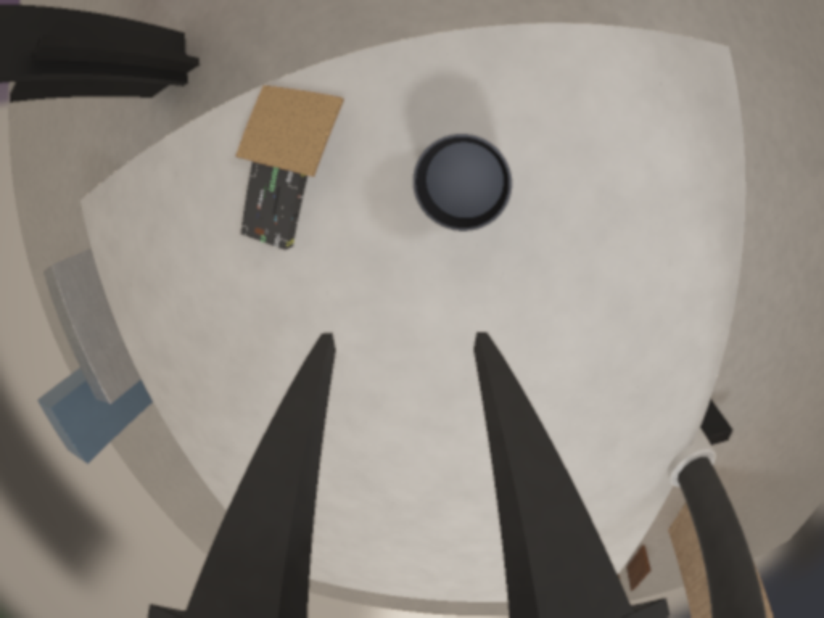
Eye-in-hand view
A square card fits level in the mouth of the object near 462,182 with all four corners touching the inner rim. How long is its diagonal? 7.2 cm.
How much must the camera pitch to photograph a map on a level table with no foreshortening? 26 degrees.
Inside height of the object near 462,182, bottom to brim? 6.0 cm.
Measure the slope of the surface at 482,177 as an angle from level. 0 degrees.
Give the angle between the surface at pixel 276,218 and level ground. 0 degrees.
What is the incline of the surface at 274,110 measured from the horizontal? 14 degrees.
